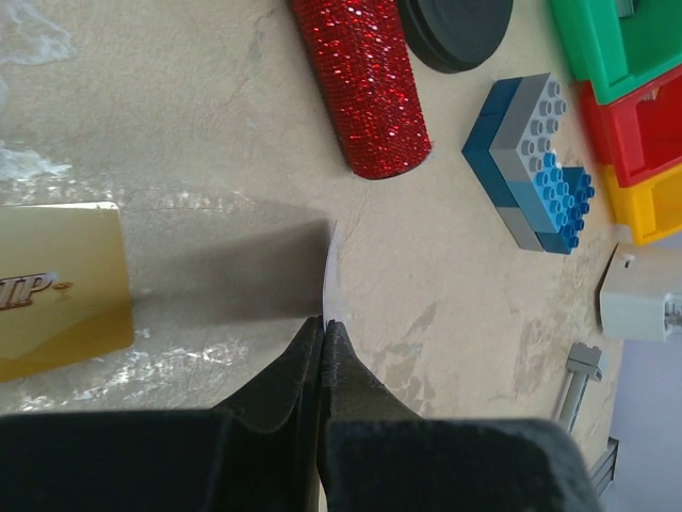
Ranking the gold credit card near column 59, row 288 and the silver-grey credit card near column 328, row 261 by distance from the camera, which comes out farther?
The silver-grey credit card.
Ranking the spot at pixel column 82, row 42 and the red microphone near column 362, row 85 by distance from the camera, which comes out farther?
The red microphone near column 362, row 85.
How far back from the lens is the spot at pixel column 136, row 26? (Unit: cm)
~13.8 cm.
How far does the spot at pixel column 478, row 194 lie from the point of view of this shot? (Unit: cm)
~29.8 cm.
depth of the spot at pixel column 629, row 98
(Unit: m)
~0.360 m.
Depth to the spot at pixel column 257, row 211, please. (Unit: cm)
~17.9 cm.
